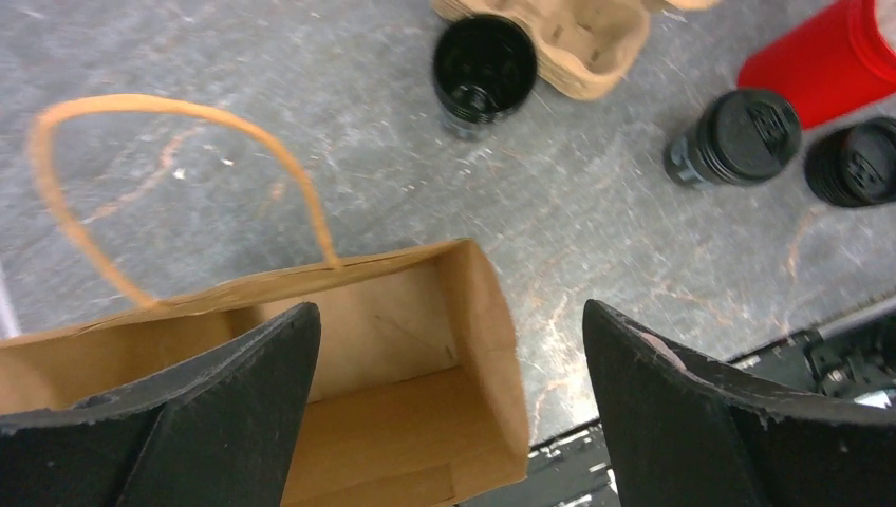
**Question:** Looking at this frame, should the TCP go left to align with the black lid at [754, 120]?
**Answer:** no

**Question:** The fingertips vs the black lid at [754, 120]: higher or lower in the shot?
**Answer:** In the shot, the fingertips appear lower than the black lid at [754, 120].

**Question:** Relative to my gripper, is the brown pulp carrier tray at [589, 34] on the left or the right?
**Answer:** The side of the gripper that the brown pulp carrier tray at [589, 34] is on is the right.

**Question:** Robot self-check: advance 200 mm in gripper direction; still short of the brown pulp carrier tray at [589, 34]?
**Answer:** yes

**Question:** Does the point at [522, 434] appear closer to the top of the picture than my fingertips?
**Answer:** No.

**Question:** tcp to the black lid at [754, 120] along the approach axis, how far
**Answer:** Along the tool axis, the black lid at [754, 120] sits beyond the tool tip by 263 mm.

